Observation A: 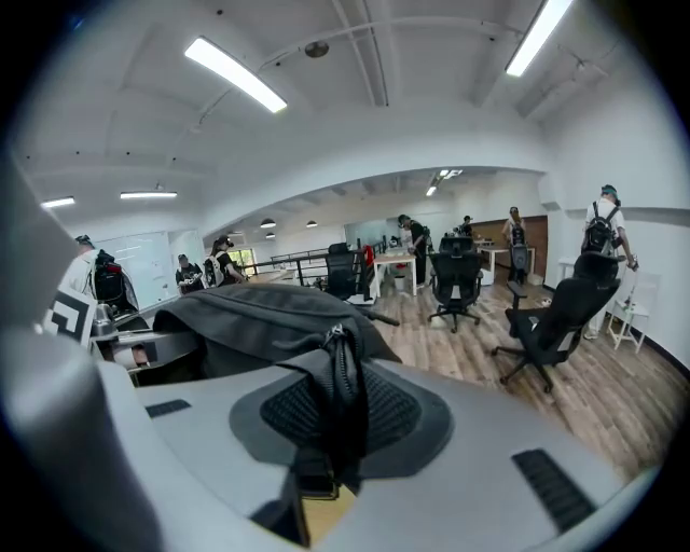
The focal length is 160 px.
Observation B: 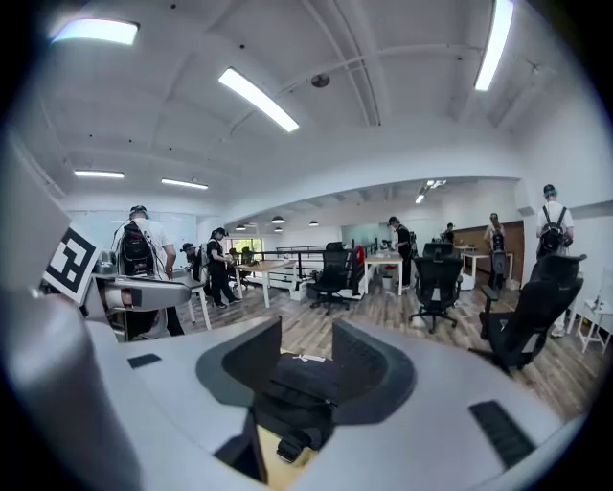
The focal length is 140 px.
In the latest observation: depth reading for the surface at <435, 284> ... 4.3ft.
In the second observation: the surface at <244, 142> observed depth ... 9.5ft.
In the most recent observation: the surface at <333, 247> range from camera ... 8.8ft.
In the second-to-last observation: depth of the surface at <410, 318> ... 7.1ft.
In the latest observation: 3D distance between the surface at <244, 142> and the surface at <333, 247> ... 10.7ft.
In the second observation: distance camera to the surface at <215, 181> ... 13.8ft.
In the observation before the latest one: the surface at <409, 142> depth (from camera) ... 6.6ft.
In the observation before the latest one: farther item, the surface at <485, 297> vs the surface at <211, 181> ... The surface at <211, 181>.
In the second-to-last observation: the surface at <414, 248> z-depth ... 10.1ft.
